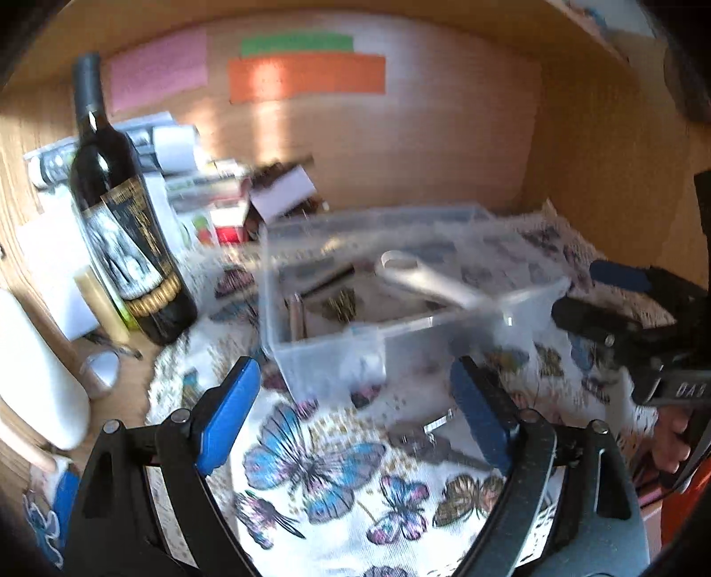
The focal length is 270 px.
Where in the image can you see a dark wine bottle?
(120, 213)

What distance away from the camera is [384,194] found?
0.407 meters

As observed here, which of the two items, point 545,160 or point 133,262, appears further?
point 545,160

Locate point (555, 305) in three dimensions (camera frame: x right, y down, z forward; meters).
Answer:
(0.104, 0.009, 0.115)

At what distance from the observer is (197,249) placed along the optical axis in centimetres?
24.9

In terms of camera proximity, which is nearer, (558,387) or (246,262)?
(558,387)

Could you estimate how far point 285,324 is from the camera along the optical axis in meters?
0.243

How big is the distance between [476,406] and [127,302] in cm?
26.9

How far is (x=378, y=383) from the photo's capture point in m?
0.202

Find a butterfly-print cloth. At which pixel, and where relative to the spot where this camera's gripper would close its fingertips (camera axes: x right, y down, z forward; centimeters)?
(311,466), offset (-2.9, 8.5, 2.1)

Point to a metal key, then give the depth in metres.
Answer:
[427,444], 0.164 metres

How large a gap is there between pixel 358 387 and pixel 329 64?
1.214 ft

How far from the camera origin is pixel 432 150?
37.8 cm

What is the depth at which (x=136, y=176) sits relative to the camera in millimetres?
150

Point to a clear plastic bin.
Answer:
(467, 335)

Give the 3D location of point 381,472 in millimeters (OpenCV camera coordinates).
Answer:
(17, 122, 150)

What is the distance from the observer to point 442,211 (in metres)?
0.299

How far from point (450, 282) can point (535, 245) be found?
9.89 inches

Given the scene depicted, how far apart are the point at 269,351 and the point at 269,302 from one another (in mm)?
44

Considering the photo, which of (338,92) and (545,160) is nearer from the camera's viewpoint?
(338,92)

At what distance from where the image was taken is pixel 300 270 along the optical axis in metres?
0.309
